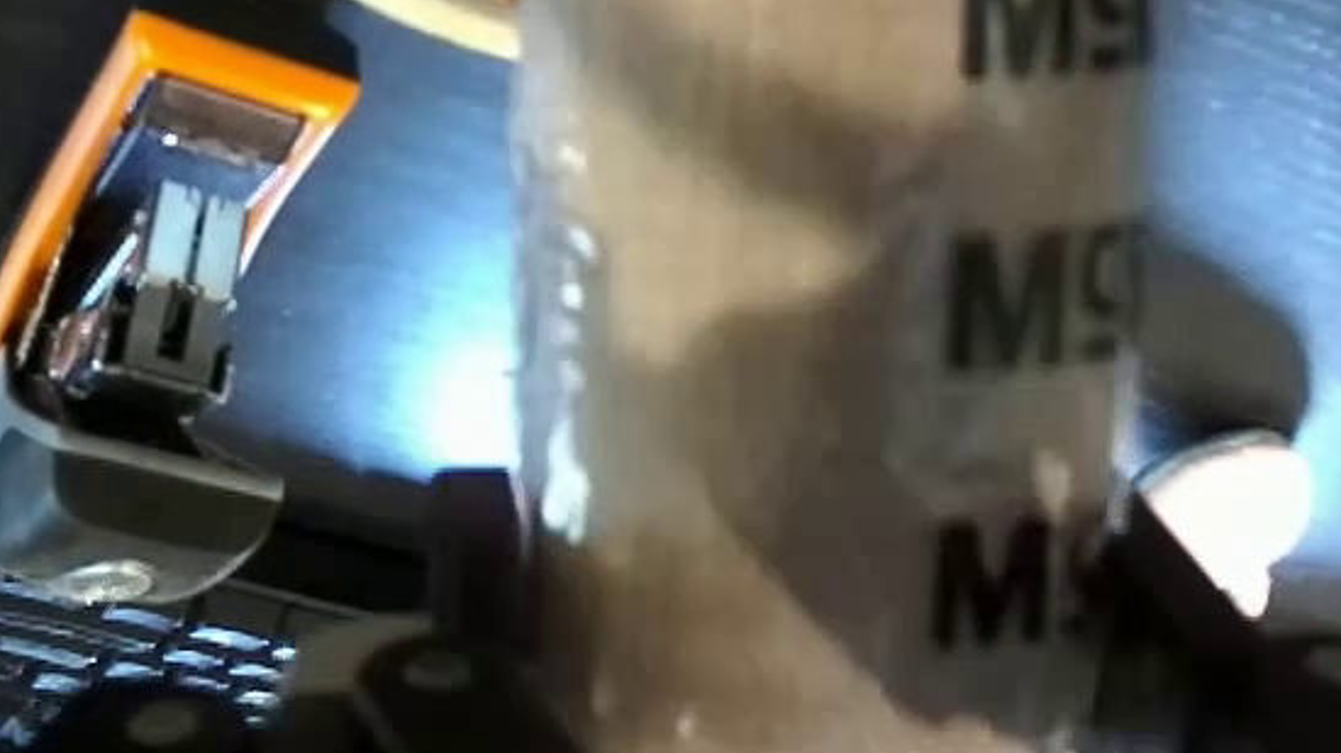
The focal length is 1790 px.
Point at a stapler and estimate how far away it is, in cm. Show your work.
Position in the image: (98, 505)
Opposite edges: (89, 603), (196, 28)
Span in the image = √((196 − 89)² + (603 − 28)²) = 585 px
Actual span ≈ 8.3 cm
Depth = focal length × actual span ÷ span in the image = 1790 × 8.3 ÷ 585 = 25.4 cm
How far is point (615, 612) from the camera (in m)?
0.148
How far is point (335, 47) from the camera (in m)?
0.266
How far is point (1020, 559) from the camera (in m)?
0.143
